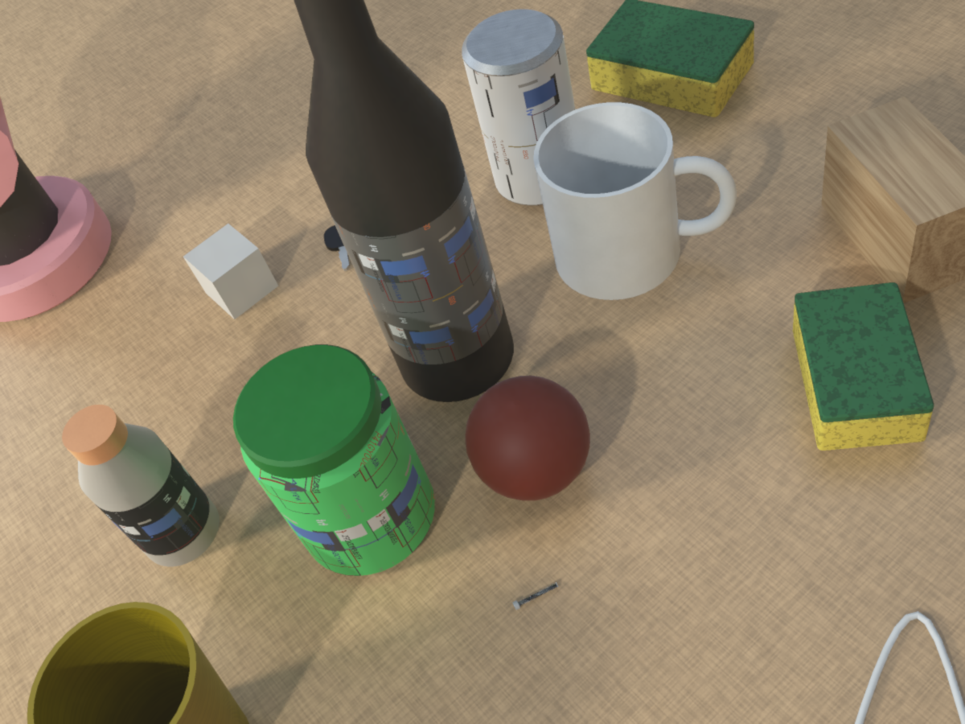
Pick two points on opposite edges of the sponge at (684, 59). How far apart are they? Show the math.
Actual size ≈ 11.8 cm
Endpoints: (591, 43), (747, 71)
Apparent size = √((747 − 591)² + (71 − 43)²) = 158 px
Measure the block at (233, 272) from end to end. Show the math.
Actual size ≈ 5.6 cm
Endpoints: (208, 238), (255, 303)
Apparent size = √((255 − 208)² + (303 − 238)²) = 80 px
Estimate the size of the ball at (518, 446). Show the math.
Actual size ≈ 6.8 cm
Endpoints: (483, 482), (571, 393)
Apparent size = √((571 − 483)² + (482 − 393)²) = 125 px
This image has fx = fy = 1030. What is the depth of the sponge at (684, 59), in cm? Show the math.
Depth = focal length × actual size / apparent size = 1030 × 11.8 / 158 = 76.9 cm
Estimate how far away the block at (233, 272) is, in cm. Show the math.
Depth = focal length × actual size / apparent size = 1030 × 5.6 / 80 = 72.1 cm
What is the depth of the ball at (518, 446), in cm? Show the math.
Depth = focal length × actual size / apparent size = 1030 × 6.8 / 125 = 56.0 cm
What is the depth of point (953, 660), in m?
0.494
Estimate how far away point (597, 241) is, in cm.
62.9
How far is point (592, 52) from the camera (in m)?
0.770
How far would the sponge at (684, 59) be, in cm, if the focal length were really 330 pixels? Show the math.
Depth = focal length × actual size / apparent size = 330 × 11.8 / 158 = 24.6 cm
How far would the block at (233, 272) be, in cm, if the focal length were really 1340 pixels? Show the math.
Depth = focal length × actual size / apparent size = 1340 × 5.6 / 80 = 93.8 cm
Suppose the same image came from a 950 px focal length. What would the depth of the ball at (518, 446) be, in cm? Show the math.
Depth = focal length × actual size / apparent size = 950 × 6.8 / 125 = 51.7 cm
